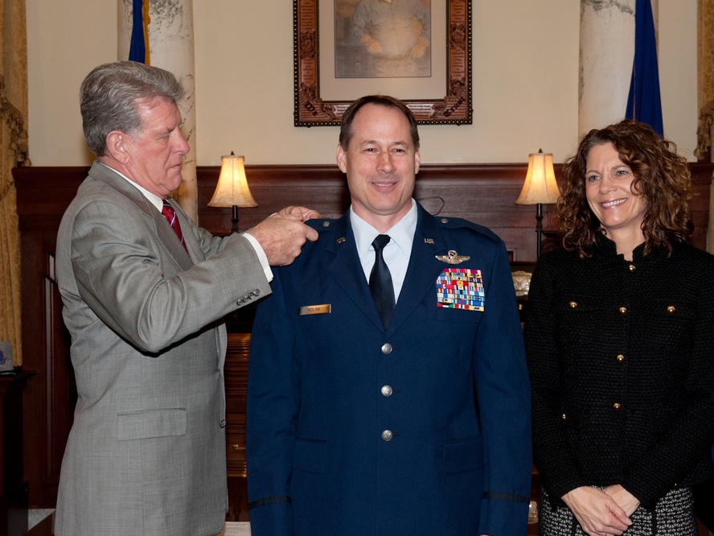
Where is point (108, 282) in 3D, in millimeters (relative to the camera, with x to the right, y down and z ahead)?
(-625, 38, 2066)

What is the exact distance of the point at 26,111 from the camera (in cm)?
598

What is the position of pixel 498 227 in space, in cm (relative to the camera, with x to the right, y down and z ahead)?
(105, -30, 600)

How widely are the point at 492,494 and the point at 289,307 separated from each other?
72cm

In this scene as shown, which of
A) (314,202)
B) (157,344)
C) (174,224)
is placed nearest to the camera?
(157,344)

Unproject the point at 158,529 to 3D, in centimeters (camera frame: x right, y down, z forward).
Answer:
(-53, 70, 220)

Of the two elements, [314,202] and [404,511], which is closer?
[404,511]

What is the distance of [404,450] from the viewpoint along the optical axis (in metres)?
2.08

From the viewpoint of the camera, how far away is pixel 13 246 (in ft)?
19.1

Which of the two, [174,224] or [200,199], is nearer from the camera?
[174,224]

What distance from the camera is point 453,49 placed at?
6095 millimetres

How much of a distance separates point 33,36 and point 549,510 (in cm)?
547

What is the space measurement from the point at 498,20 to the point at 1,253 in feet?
13.1

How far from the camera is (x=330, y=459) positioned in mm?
2122

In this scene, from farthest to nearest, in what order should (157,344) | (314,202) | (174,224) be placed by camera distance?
(314,202) > (174,224) > (157,344)

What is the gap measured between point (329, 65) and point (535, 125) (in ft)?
5.32

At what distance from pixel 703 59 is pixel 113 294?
17.0 ft

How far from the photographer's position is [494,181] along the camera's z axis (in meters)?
5.97

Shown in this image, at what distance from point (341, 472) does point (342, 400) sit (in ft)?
0.60

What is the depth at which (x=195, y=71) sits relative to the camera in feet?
20.7

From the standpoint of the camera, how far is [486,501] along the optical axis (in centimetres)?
209

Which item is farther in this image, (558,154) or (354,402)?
(558,154)

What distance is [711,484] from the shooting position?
8.25ft
